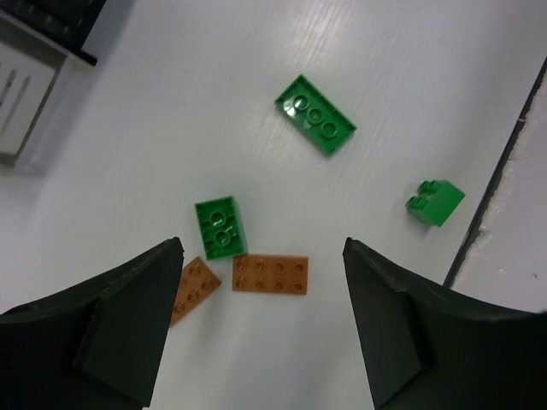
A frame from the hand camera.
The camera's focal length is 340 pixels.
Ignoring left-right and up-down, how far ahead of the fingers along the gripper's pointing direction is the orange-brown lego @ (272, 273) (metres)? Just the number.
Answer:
0.055
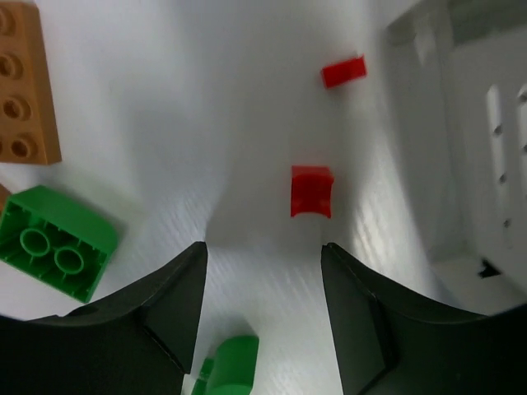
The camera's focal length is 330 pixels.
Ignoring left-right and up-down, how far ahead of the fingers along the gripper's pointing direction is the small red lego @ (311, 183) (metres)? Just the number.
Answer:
0.009
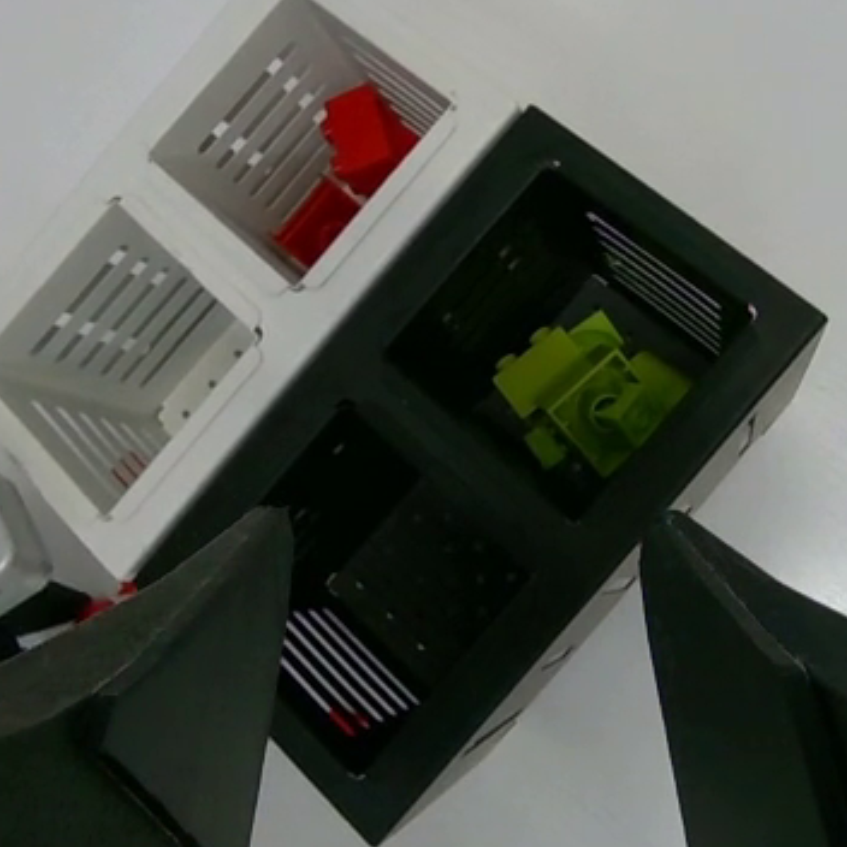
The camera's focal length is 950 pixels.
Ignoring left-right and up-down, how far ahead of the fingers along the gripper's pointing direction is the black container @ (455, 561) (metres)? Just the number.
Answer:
0.112
